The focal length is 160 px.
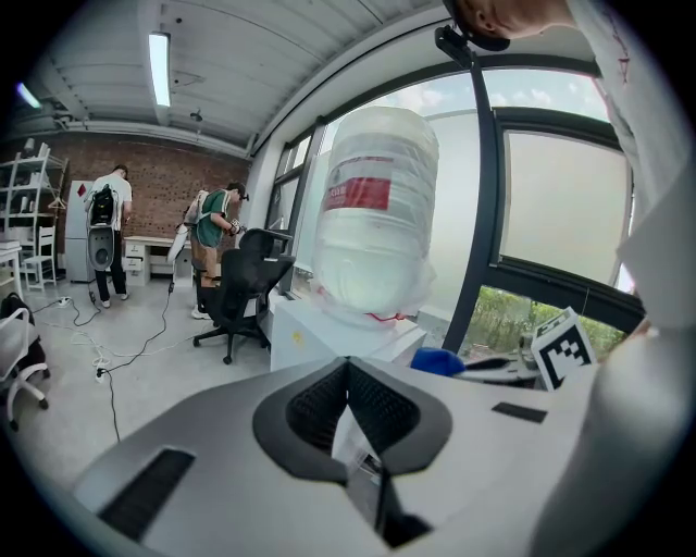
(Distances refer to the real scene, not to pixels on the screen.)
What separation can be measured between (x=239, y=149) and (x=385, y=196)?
12.210 ft

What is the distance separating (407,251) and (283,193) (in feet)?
8.201

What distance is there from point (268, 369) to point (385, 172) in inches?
56.64

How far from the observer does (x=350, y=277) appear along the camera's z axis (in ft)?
0.960

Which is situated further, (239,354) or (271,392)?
(239,354)

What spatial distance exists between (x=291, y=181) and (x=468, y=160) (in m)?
2.102

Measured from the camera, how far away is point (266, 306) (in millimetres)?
1303

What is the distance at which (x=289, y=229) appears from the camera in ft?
5.660

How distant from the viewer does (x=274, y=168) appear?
2.208 metres

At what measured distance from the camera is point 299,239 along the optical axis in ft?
5.700

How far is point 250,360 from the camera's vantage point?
1.154 m

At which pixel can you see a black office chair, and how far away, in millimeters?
[247,291], 1024 millimeters

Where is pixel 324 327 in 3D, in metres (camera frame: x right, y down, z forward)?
(-0.045, 0.094, 0.300)

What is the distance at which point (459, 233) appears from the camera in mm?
698

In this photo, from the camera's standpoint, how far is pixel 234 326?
1.042 meters

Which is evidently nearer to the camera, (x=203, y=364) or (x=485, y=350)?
(x=485, y=350)

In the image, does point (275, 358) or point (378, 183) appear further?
point (275, 358)

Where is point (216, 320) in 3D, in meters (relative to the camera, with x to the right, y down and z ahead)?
(-0.948, 0.305, 0.984)
